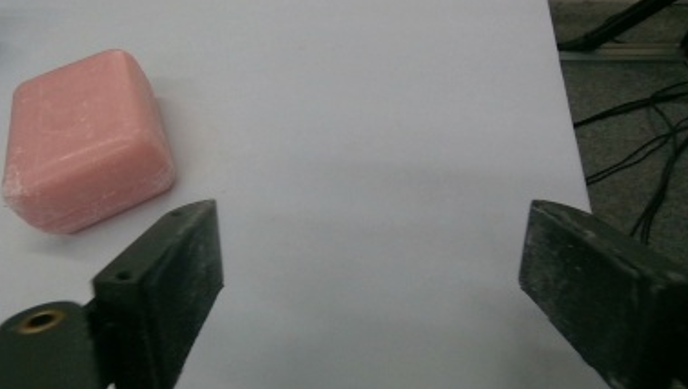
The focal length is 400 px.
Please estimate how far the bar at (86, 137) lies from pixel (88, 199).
0.022 m.

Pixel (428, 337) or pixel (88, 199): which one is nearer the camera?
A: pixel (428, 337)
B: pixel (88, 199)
A: pixel (428, 337)

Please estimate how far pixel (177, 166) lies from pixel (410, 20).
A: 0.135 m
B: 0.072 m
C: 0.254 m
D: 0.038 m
A: 0.135 m

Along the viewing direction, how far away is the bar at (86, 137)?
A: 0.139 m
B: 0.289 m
A: 0.139 m

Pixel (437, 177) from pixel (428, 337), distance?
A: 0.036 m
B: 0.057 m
B: 0.057 m

